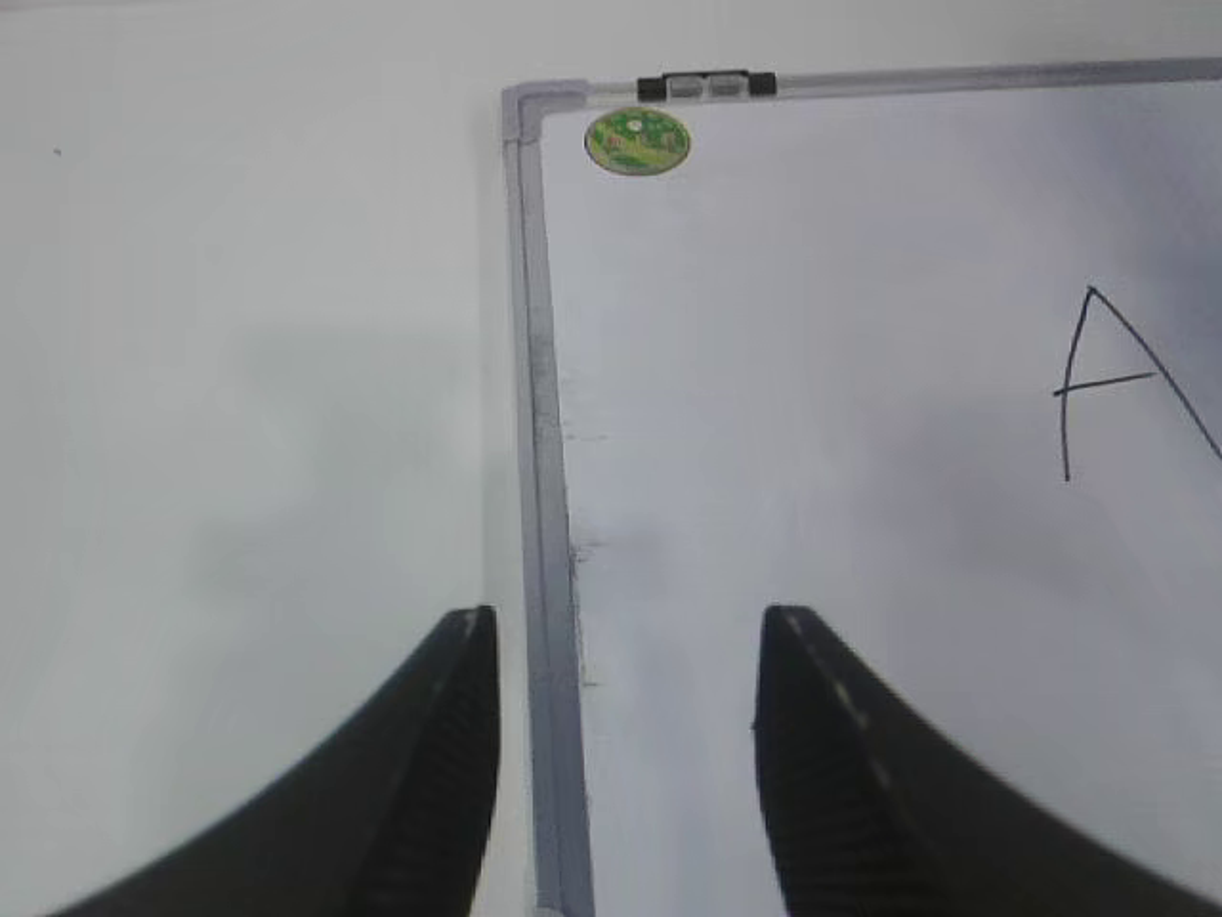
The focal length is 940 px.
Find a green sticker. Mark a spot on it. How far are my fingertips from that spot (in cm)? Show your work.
Where the fingertips would meet: at (633, 704), depth ~ 12.0 cm
Green sticker: at (631, 142), depth ~ 49.5 cm
Forward = object depth - fingertip depth = 49.5 - 12.0 = 37.5 cm
Right of the fingertips ~ 0.7 cm
Down from the fingertips ~ -18.5 cm
Distance = sqrt(forward**2 + right**2 + down**2) = sqrt(37.5**2 + 0.7**2 + (-18.5)**2) = 41.8 cm
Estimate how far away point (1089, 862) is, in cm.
6.7
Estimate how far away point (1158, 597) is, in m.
0.35
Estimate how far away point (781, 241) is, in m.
0.45
